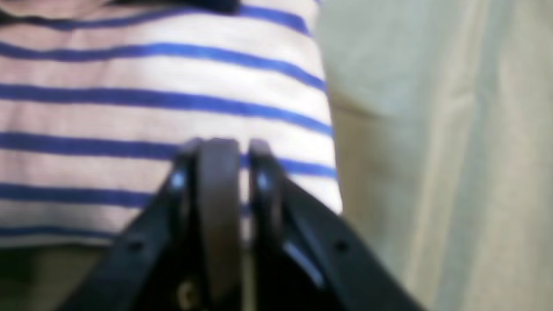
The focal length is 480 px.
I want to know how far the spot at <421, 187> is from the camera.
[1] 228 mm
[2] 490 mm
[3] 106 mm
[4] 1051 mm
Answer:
[1] 228 mm
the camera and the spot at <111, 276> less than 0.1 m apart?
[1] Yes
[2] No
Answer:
[1] Yes
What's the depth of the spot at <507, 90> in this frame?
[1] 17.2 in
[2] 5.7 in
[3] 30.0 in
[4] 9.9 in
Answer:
[4] 9.9 in
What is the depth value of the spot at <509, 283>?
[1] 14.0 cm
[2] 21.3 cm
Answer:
[2] 21.3 cm
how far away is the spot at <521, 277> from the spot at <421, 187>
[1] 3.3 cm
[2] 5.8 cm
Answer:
[2] 5.8 cm
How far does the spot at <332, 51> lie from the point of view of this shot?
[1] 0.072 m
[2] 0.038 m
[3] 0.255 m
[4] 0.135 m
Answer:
[3] 0.255 m
